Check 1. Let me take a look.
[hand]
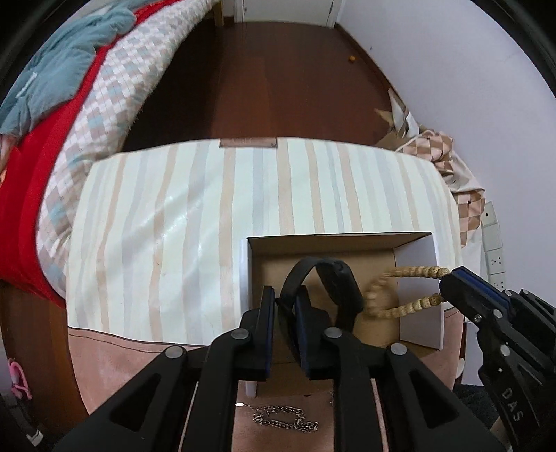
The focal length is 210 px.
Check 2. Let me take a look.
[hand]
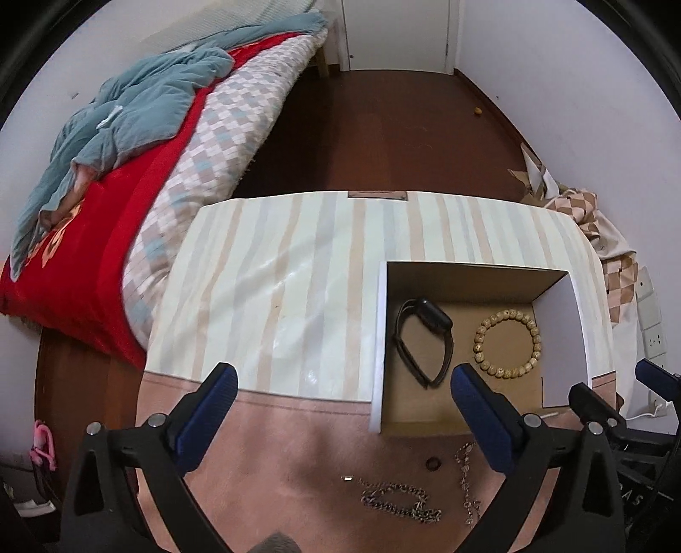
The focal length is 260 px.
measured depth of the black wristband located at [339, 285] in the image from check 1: 11.7 centimetres
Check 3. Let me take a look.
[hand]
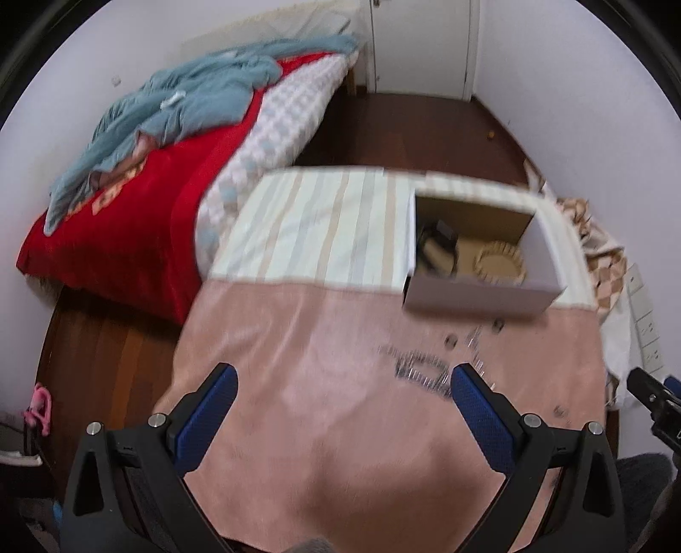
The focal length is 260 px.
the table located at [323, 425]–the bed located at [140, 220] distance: 45.8 centimetres
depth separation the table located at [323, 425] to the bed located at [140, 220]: 13.1 centimetres
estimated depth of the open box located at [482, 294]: 23.7 centimetres
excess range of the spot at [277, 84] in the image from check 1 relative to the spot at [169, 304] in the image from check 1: 69.8 centimetres
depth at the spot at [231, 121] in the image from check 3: 50.1 centimetres
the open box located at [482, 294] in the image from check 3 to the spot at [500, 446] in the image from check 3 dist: 20.3 centimetres
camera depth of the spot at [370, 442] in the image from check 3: 21.9 centimetres
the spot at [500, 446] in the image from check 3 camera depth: 6.1 centimetres
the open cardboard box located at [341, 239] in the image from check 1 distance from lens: 17.2 centimetres
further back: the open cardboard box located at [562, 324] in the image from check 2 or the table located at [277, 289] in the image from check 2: the table
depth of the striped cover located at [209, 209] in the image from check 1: 22.2 centimetres
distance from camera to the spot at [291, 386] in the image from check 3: 25.3 centimetres
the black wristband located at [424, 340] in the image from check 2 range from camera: 22.7 centimetres
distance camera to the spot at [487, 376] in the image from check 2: 20.5 centimetres
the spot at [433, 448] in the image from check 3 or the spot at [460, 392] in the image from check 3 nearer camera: the spot at [460, 392] in the image from check 3
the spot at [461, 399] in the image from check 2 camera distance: 9.4 centimetres
